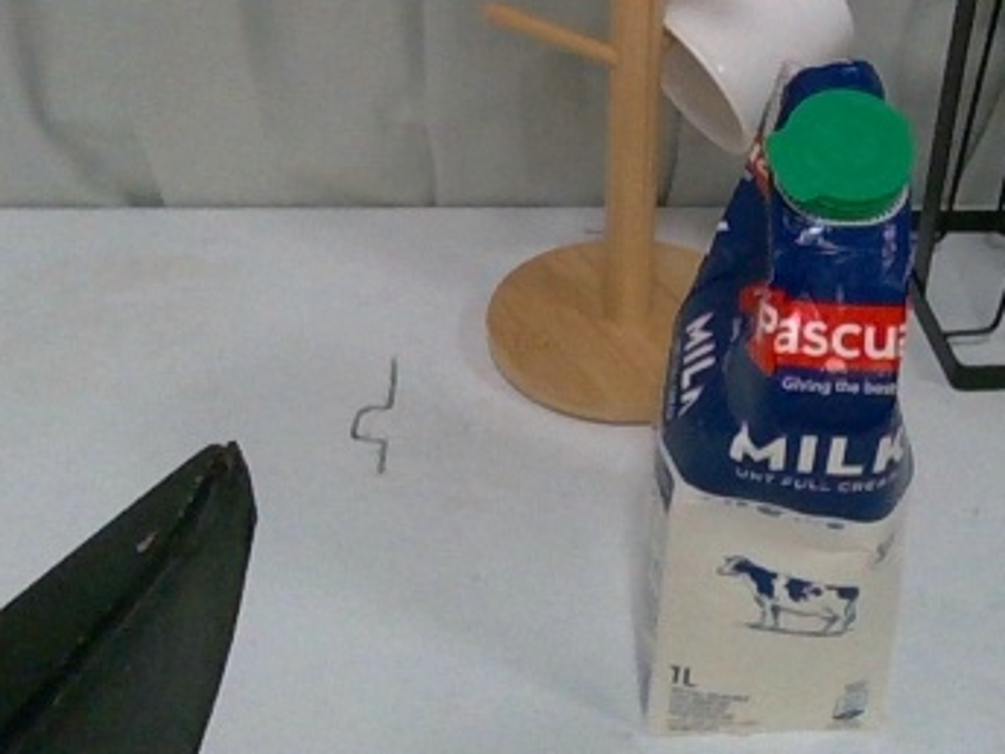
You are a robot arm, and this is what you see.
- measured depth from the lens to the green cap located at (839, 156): 10 inches.
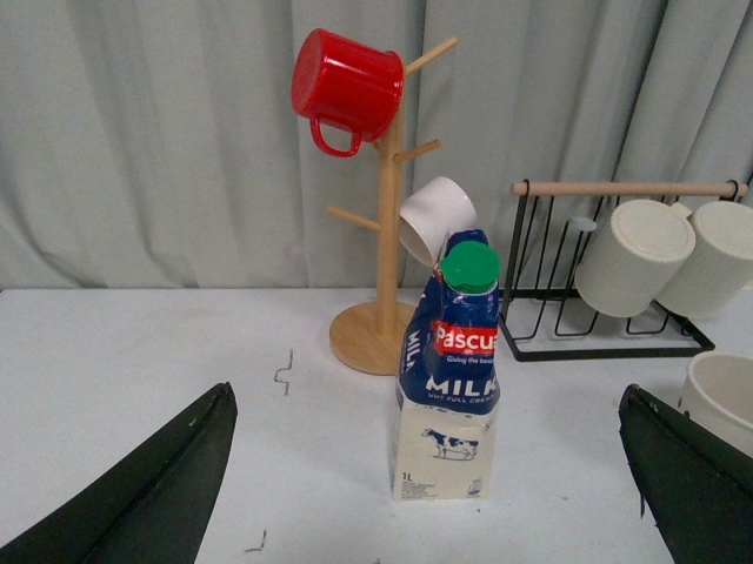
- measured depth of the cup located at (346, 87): 14 inches.
